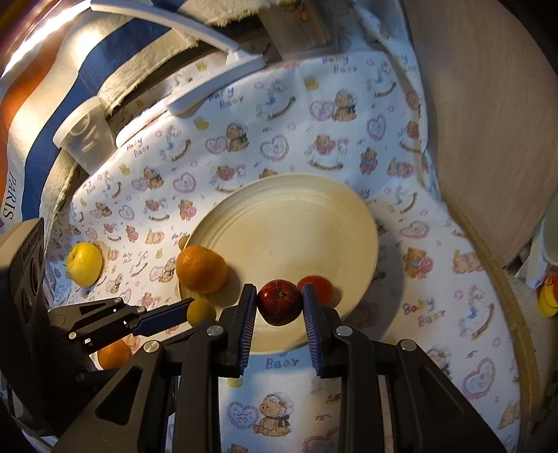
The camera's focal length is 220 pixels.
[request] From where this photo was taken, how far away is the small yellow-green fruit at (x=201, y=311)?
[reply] About 14.3 cm from the camera.
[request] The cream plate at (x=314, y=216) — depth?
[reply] About 21.7 cm.
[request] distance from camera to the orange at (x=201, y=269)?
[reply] It's roughly 17.3 cm from the lens.
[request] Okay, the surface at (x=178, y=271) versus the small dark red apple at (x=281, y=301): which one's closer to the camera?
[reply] Looks like the small dark red apple at (x=281, y=301).
